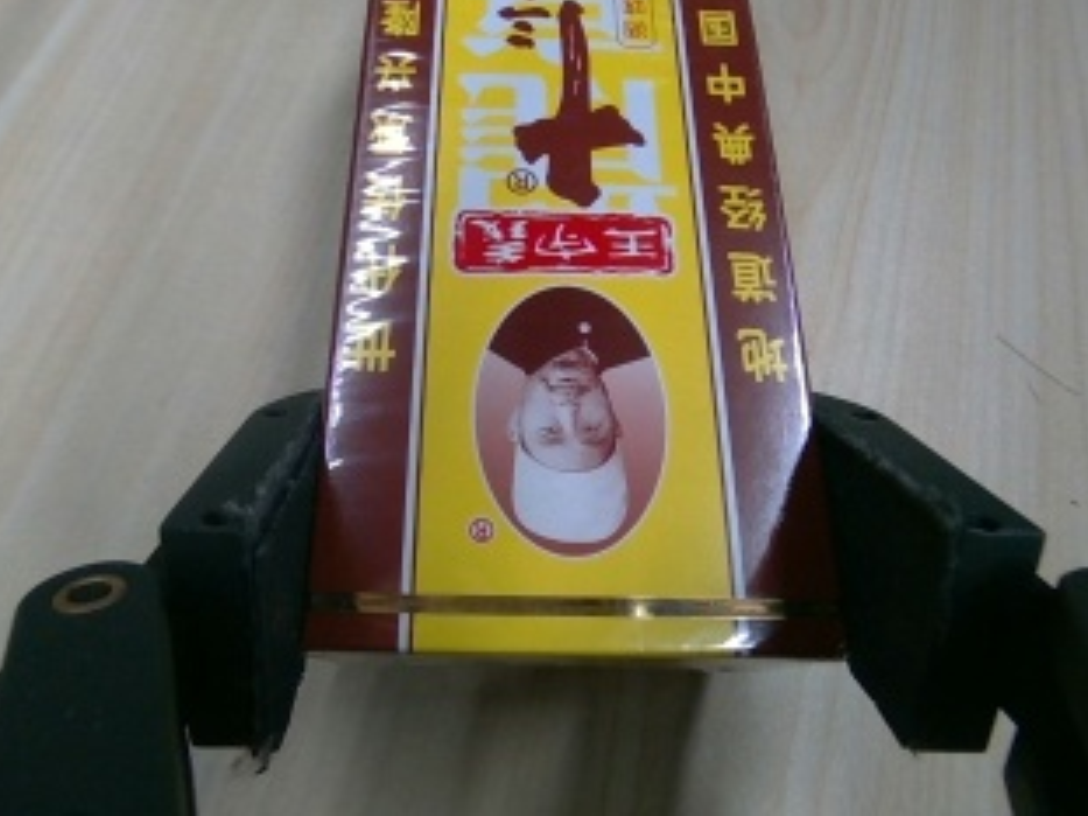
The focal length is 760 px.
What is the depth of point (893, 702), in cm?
7.1
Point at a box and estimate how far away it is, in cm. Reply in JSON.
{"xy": [571, 509], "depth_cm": 7.6}
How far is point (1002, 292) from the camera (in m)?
0.147
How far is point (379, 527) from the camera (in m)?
0.076
